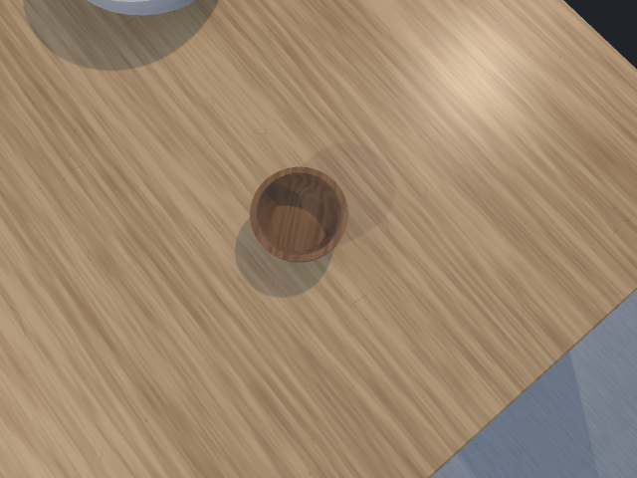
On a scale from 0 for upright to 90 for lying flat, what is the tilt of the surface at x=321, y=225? 90 deg
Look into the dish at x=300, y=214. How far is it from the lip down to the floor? 2.6 cm
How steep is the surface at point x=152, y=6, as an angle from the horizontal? 83 deg
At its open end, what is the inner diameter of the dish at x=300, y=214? 6.5 cm
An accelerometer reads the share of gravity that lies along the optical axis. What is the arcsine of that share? 76 deg
